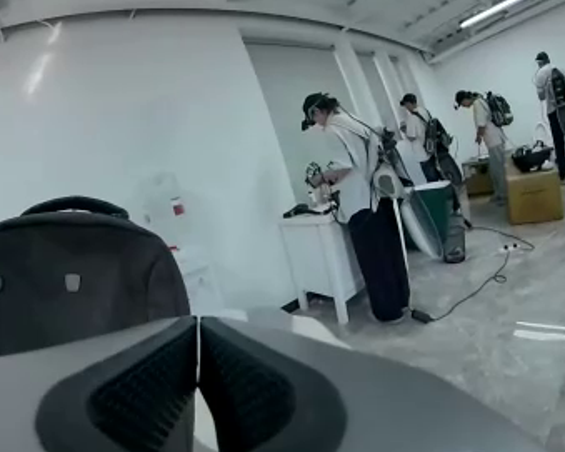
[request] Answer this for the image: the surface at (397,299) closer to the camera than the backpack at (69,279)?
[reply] No.
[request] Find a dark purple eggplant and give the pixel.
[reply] I don't see a dark purple eggplant.
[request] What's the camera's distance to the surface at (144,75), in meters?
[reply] Looks like 1.39 meters.
